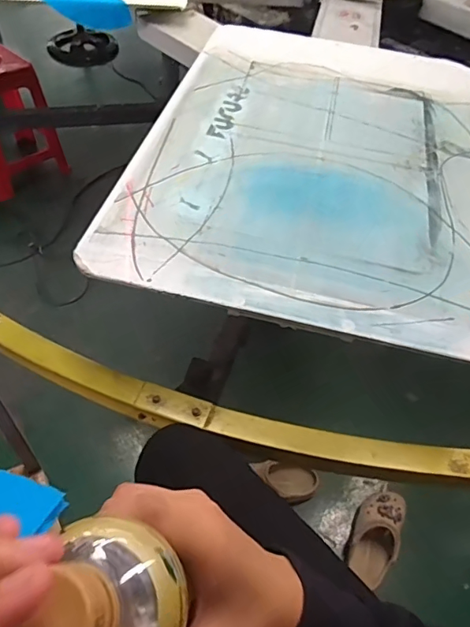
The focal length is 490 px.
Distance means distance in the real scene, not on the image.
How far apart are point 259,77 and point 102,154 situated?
128.2 centimetres

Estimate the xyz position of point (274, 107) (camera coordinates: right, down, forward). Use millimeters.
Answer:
(75, -394, 937)

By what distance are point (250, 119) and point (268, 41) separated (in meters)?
0.347

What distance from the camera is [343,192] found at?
764 millimetres

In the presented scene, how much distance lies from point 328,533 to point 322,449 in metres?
0.713

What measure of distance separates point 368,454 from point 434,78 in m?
0.858

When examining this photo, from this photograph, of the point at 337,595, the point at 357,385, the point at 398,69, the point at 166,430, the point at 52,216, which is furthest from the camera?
the point at 52,216

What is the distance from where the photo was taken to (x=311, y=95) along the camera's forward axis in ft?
3.197

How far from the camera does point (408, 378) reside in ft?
5.258

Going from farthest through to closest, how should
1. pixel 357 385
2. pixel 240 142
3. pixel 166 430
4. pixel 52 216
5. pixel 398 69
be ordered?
pixel 52 216
pixel 357 385
pixel 398 69
pixel 240 142
pixel 166 430

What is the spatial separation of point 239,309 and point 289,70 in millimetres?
681

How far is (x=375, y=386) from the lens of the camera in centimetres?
161.4

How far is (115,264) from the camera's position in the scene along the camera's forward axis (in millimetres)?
640

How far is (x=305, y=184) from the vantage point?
2.519 ft

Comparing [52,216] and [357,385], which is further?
[52,216]

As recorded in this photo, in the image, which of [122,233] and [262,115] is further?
[262,115]

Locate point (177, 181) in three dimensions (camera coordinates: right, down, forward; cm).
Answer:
(-9.1, -20.9, 76.7)

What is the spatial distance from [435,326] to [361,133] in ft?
1.464

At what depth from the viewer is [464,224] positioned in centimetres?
75.3

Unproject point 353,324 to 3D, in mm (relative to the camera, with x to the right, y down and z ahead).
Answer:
(148, 14, 612)

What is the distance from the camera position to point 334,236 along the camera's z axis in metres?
0.709

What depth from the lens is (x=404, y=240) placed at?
0.718 meters

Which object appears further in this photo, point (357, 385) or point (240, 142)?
point (357, 385)
